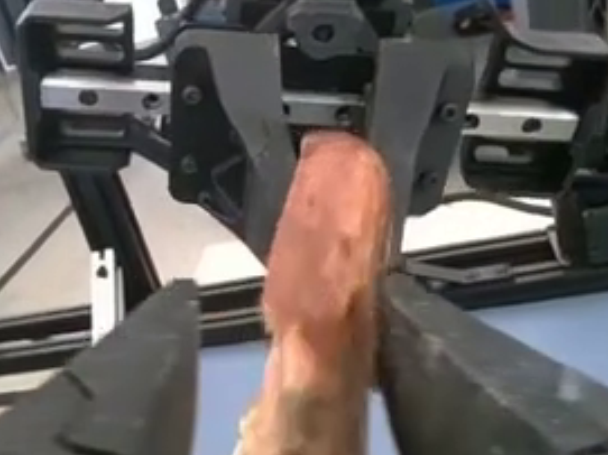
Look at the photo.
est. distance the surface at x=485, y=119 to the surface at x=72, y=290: 109.9 inches
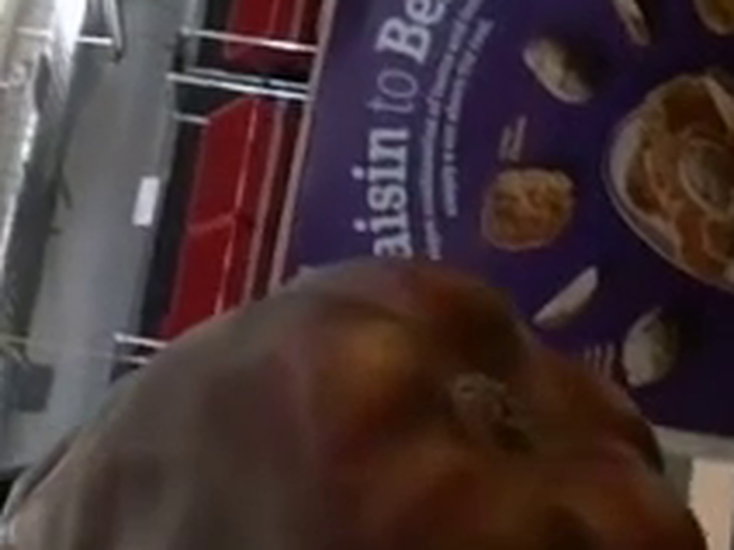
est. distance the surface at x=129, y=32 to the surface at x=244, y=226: 49.9 inches
